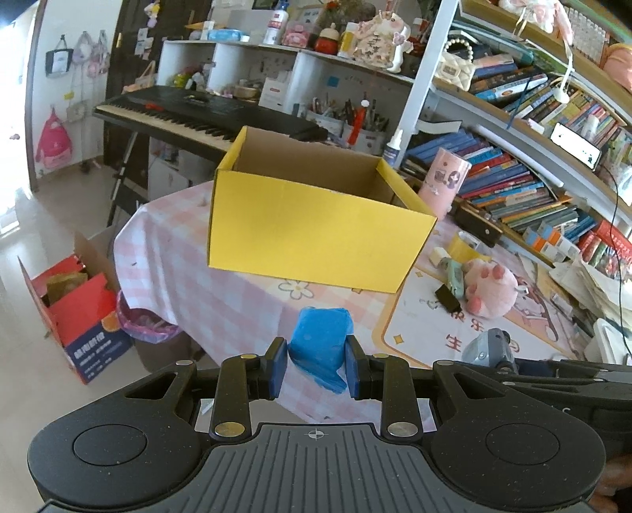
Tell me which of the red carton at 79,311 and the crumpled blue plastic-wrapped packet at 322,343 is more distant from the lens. red carton
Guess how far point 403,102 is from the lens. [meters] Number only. 0.903
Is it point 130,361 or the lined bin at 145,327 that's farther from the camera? point 130,361
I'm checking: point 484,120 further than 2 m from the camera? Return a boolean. false
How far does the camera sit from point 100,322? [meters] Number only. 0.749
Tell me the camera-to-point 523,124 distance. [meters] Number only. 0.550
